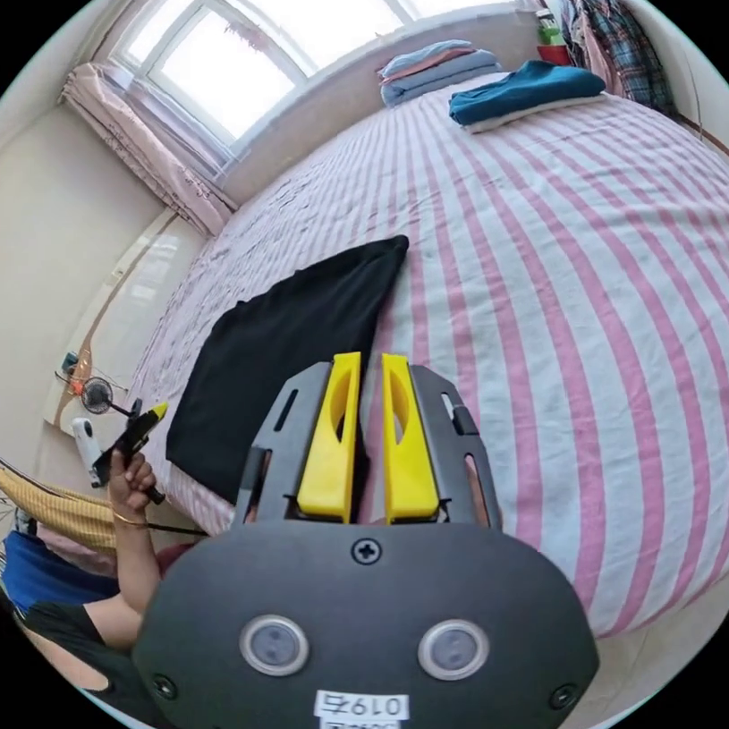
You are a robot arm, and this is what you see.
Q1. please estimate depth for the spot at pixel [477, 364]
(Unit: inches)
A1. The depth is 9.8 in.

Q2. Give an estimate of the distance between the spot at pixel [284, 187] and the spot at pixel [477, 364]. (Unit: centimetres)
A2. About 191.1 cm.

